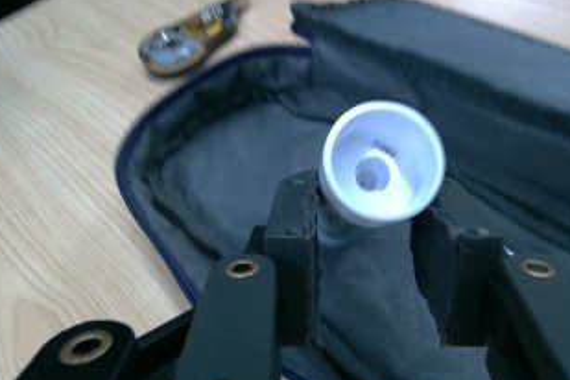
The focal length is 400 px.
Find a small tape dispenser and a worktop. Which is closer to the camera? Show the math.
Small tape dispenser: at (190, 34), depth ≈ 28.6 cm
Worktop: at (26, 200), depth ≈ 23.1 cm
Compare the depths: 23.1 < 28.6
Closer to the camera: worktop
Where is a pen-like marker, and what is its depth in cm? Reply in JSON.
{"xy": [382, 176], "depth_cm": 9.6}
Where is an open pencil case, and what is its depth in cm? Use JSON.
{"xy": [220, 157], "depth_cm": 20.4}
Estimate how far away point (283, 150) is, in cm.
20.6
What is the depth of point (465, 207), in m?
0.085
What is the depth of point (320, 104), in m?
0.220
